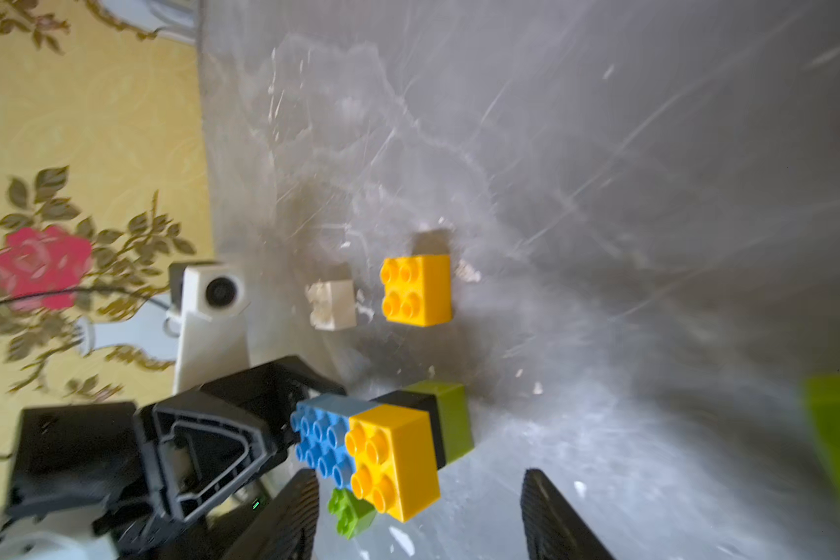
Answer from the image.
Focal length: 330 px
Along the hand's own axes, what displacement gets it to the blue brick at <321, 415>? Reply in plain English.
Measured from the fingertips in gripper coordinates, the blue brick at <321, 415> lies 0.049 meters to the left, 0.040 meters down and 0.065 meters forward.
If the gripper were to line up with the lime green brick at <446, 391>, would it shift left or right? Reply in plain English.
To bring the tool in line with the lime green brick at <446, 391>, nudge it right.
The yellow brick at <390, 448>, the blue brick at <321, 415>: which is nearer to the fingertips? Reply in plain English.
Between the yellow brick at <390, 448> and the blue brick at <321, 415>, the end effector is closest to the yellow brick.
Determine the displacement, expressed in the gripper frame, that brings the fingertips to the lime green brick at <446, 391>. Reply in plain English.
The TCP reaches the lime green brick at <446, 391> after a tool-frame translation of 0.015 meters to the right, 0.025 meters down and 0.066 meters forward.
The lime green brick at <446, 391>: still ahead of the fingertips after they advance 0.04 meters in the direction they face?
yep
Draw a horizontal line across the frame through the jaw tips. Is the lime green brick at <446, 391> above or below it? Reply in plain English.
The lime green brick at <446, 391> appears above the jaw tips in the frame.
